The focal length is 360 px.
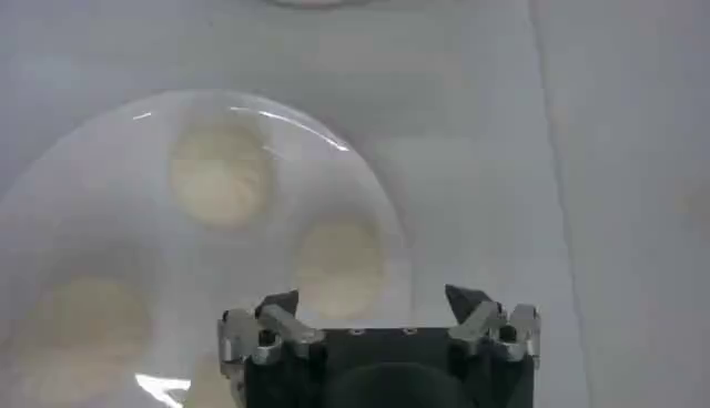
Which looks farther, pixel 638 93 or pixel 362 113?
pixel 638 93

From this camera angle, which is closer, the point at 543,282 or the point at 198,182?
the point at 198,182

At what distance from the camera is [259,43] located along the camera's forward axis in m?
0.34

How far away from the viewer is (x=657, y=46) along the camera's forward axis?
18.52 inches

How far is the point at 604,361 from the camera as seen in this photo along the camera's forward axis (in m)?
0.41

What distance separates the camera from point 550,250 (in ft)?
1.34

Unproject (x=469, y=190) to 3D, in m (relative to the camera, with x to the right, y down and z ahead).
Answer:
(0.119, -0.021, 0.386)

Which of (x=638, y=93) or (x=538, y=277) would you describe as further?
(x=638, y=93)

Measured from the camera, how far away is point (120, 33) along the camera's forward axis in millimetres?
306

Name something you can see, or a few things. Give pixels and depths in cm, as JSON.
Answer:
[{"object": "plate", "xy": [122, 240], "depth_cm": 28.1}, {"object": "baozi", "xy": [341, 261], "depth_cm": 33.0}]

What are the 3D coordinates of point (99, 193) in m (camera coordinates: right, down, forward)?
(-0.198, -0.012, 0.274)

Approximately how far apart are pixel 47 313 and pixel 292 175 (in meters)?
0.21

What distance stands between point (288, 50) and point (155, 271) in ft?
0.76

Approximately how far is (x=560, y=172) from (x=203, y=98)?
0.39 m

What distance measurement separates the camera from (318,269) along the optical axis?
1.065 ft

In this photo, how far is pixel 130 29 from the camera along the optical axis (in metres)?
0.31

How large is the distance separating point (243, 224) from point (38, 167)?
0.483ft

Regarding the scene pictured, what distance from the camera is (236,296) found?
30.4 cm
